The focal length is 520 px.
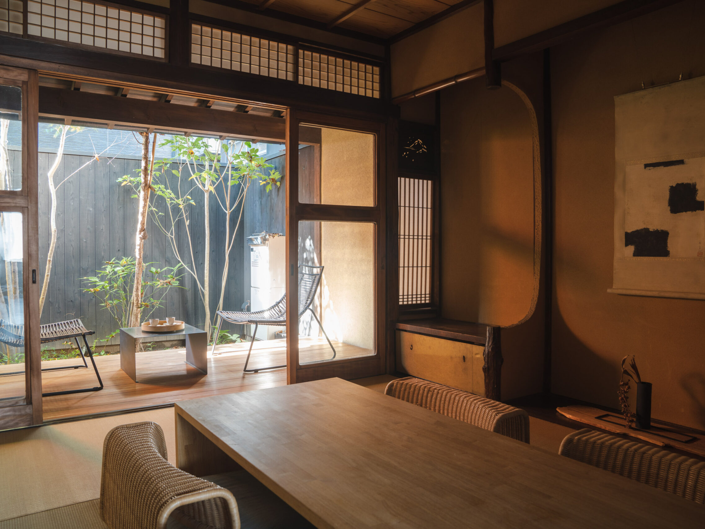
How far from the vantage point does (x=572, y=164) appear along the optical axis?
3831 mm

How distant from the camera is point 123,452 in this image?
4.17 ft

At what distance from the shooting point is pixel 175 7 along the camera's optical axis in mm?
3525

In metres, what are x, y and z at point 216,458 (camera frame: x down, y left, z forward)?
(0.68, 0.48, 1.83)

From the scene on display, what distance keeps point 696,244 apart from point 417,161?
2.35 meters

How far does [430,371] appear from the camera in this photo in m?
4.23

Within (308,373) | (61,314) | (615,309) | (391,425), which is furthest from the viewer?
(61,314)

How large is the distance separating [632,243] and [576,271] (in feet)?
1.55

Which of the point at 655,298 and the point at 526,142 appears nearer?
the point at 655,298

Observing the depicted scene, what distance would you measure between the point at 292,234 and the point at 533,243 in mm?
1887

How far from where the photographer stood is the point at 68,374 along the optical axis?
457cm

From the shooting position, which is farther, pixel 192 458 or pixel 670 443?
pixel 670 443

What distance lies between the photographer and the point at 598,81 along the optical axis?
3.66 m

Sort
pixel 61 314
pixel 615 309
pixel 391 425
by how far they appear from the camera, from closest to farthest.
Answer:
pixel 391 425, pixel 615 309, pixel 61 314

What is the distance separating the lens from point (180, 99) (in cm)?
452

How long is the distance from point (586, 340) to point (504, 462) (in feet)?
8.95

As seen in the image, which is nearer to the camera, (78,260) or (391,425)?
(391,425)

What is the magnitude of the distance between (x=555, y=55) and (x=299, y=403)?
11.1ft

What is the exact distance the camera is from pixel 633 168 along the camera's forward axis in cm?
342

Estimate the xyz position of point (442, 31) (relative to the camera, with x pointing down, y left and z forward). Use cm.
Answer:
(-178, -69, 399)

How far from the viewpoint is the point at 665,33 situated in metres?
3.28

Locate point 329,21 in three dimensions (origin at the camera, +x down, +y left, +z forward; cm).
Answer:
(-195, 19, 419)

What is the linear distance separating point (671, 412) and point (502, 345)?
108 cm
